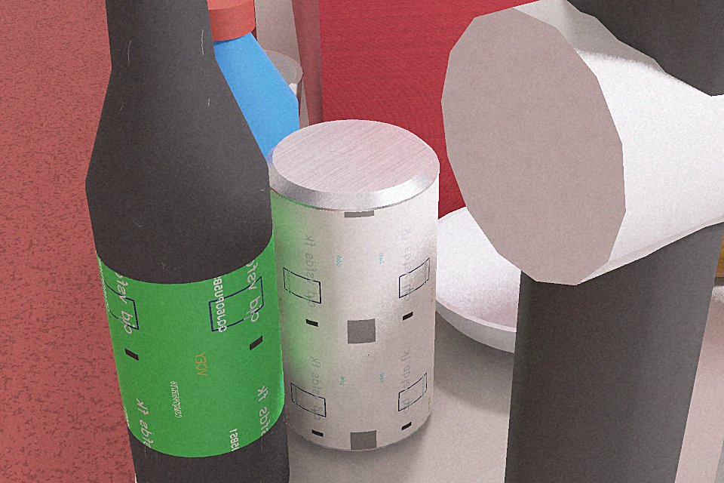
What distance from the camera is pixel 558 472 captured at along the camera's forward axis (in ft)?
1.021

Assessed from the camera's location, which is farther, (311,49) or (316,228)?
(311,49)

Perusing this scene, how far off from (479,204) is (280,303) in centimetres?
15.3

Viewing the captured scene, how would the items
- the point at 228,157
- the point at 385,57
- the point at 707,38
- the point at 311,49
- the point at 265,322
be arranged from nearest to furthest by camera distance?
1. the point at 707,38
2. the point at 228,157
3. the point at 265,322
4. the point at 385,57
5. the point at 311,49

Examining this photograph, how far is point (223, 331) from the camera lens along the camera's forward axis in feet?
1.177

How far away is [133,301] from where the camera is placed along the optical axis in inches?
13.86

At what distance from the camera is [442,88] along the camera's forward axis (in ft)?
1.698

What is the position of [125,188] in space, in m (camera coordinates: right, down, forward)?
(-0.073, -0.016, 0.332)

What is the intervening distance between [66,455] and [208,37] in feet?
3.658

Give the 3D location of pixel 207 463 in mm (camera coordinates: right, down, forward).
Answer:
(-55, 79, 386)

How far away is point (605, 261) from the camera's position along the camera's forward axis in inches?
9.56

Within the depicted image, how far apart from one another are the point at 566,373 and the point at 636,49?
0.316ft

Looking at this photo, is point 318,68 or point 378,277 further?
point 318,68

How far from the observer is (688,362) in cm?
29.3

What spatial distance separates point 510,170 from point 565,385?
0.067 metres

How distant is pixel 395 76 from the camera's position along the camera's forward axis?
20.14 inches

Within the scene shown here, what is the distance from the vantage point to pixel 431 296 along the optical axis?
16.53 inches

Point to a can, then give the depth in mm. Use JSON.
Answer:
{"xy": [355, 281], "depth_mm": 392}
